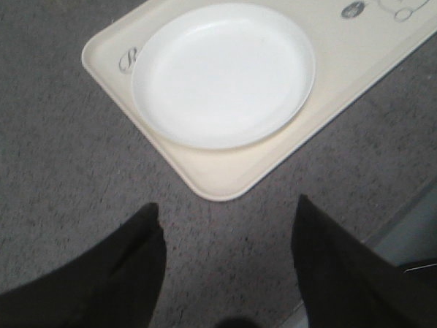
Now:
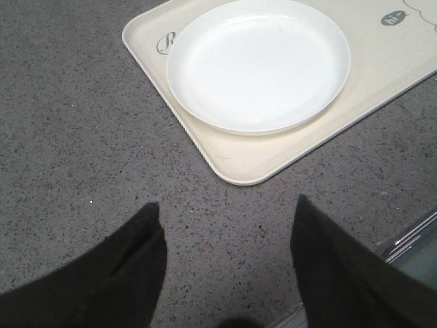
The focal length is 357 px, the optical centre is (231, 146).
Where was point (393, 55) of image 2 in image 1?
[357, 48]
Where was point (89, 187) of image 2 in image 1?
[71, 219]
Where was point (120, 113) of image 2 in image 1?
[92, 139]
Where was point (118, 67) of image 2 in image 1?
[84, 91]
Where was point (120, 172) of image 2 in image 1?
[101, 200]
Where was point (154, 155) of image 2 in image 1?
[132, 179]
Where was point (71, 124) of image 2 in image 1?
[43, 157]
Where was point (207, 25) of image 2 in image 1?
[169, 37]
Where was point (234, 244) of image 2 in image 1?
[223, 259]
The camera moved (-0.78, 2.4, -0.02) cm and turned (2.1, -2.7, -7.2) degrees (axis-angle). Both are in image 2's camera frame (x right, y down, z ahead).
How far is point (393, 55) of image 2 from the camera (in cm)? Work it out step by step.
Match in image 1: (357, 48)
Lens distortion: small
With the camera's turn undone = (357, 48) rotated by (-2.1, 2.7, 7.2) degrees = (386, 78)
Disparity in y = 78 - 55 = 23 px
Pixels from centre = 78 - 146 = -68 px
Depth = (focal length · move down - pixels from centre · move ahead) / disparity = (357 · 2.4 - (-68) · (-0.02)) / 23 = (856.8 - 1.36) / 23 = 855.44 / 23 = 37.2 cm
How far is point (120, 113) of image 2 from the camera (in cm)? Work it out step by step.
Match in image 1: (92, 139)
Lens distortion: small
With the camera's turn undone = (92, 139) rotated by (-2.1, 2.7, 7.2) degrees = (112, 136)
Disparity in y = 136 - 113 = 23 px
Pixels from centre = 136 - 146 = -10 px
Depth = (focal length · move down - pixels from centre · move ahead) / disparity = (357 · 2.4 - (-10) · (-0.02)) / 23 = (856.8 - 0.2) / 23 = 856.6 / 23 = 37.2 cm
